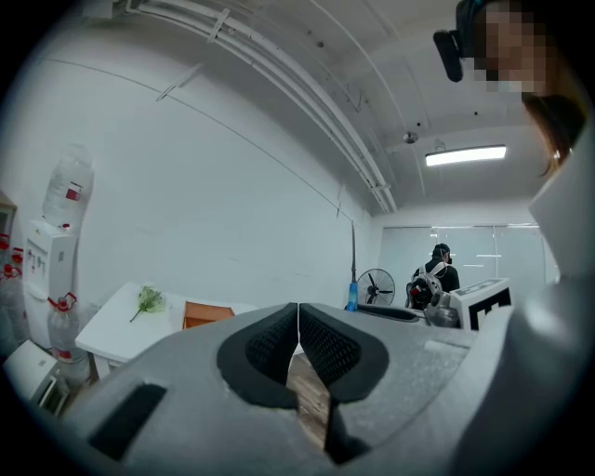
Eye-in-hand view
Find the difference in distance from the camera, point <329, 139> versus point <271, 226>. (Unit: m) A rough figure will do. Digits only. 0.7
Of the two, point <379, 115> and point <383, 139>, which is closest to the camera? point <379, 115>
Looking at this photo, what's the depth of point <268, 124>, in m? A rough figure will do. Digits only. 1.3
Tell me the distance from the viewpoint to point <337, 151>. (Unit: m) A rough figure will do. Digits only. 2.2
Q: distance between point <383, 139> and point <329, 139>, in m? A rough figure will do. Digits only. 1.1
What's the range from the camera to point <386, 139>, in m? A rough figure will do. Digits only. 2.1
